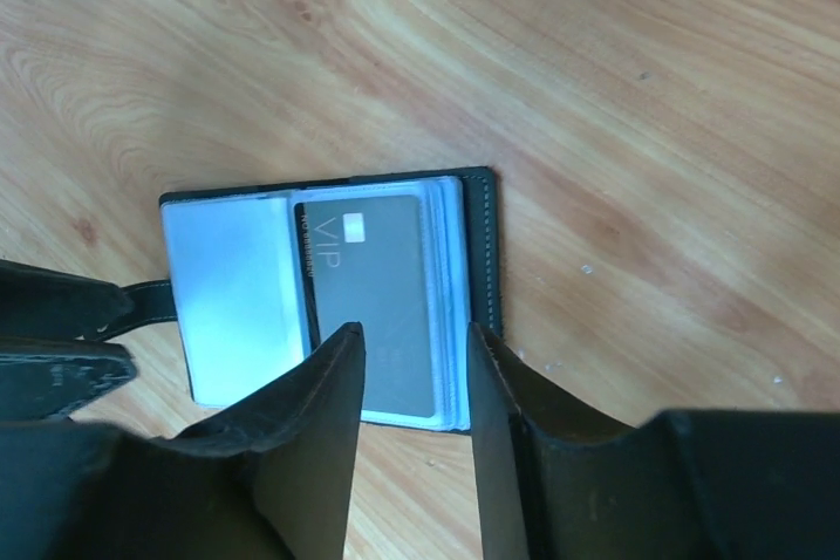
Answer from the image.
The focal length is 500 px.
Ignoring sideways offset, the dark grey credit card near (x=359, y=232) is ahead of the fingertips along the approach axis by 5.3 cm.
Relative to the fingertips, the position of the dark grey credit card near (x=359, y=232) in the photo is higher.
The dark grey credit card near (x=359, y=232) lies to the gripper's left.
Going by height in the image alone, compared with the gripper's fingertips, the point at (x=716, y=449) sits lower.
